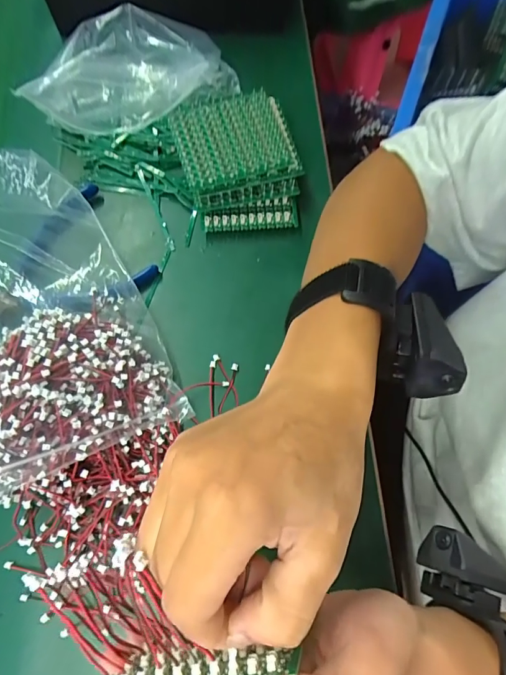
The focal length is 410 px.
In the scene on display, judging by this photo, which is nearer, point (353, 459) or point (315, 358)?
point (353, 459)

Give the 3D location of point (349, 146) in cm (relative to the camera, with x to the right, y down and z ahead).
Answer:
(20.2, -39.8, 87.5)

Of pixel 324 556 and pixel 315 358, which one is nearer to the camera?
pixel 324 556

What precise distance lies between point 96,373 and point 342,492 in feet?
0.63

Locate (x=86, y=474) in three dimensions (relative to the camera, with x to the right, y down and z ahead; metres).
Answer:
(-0.111, 0.093, 0.270)

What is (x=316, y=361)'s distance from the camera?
0.20 metres

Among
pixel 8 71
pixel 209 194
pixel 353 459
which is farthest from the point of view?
pixel 8 71

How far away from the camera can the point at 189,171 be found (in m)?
0.34

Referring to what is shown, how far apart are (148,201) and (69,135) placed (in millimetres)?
102

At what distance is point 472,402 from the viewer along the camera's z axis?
358mm

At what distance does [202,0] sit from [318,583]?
75.8 centimetres

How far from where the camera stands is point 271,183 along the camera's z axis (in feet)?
1.15

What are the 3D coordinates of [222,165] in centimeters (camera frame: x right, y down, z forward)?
(-2.4, -14.0, 34.4)

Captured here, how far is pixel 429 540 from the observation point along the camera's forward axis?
9.96 inches

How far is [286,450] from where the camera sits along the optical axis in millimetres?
150

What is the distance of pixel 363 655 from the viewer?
151mm

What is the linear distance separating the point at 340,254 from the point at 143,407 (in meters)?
0.21

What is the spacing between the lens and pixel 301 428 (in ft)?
0.53

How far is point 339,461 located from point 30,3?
0.52 metres

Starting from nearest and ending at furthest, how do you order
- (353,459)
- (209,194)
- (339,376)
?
1. (353,459)
2. (339,376)
3. (209,194)

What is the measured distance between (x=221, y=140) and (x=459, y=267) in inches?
8.90

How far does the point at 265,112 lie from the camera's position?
0.36 m
